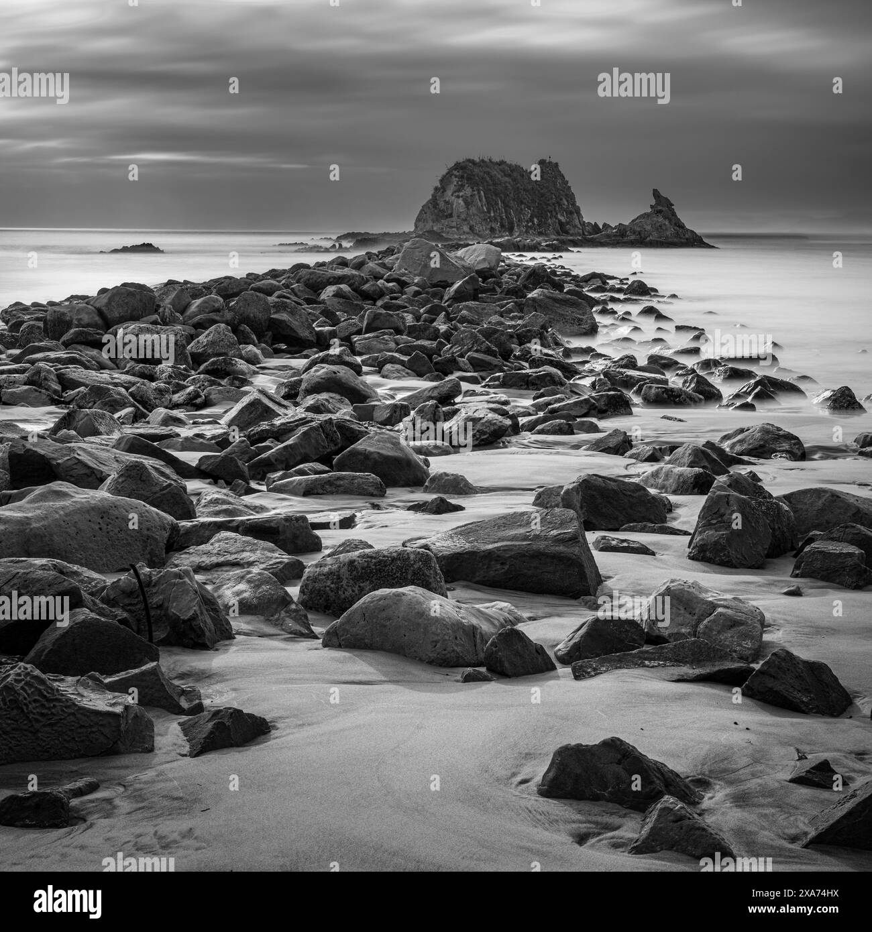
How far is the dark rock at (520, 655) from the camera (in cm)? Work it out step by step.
Opposite edges: (483, 663), (555, 664)
Real span ≈ 25.7 cm
Span in the image = √((555 - 483)² + (664 - 663)²) = 72 px
Focal length ≈ 970 px
Depth = focal length × real span / span in the image = 970 × 25.7 / 72 = 346.2 cm
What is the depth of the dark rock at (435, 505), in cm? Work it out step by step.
Opposite edges: (406, 507), (464, 507)
Real span ≈ 36.7 cm
Span in the image = 464 - 406 = 58 px
Depth = focal length × real span / span in the image = 970 × 36.7 / 58 = 613.8 cm
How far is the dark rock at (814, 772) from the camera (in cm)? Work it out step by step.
Opposite edges: (790, 776), (848, 784)
Real span ≈ 16.2 cm
Span in the image = √((848 - 790)² + (784 - 776)²) = 59 px
Depth = focal length × real span / span in the image = 970 × 16.2 / 59 = 266.3 cm
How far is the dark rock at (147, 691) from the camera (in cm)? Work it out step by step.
Opposite edges: (85, 675), (204, 709)
Real span ≈ 38.2 cm
Span in the image = √((204 - 85)² + (709 - 675)²) = 124 px
Depth = focal length × real span / span in the image = 970 × 38.2 / 124 = 298.8 cm
